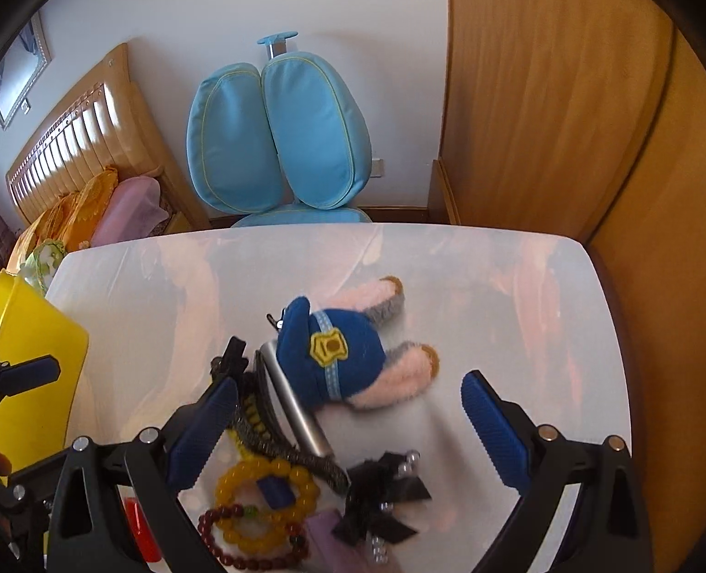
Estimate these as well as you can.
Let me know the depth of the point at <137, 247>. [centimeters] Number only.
27.6
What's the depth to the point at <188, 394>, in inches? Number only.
7.0
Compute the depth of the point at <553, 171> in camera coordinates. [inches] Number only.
10.8
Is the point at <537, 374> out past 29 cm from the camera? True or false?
false
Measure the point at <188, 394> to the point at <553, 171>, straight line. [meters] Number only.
0.463
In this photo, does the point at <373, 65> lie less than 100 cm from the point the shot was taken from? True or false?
true
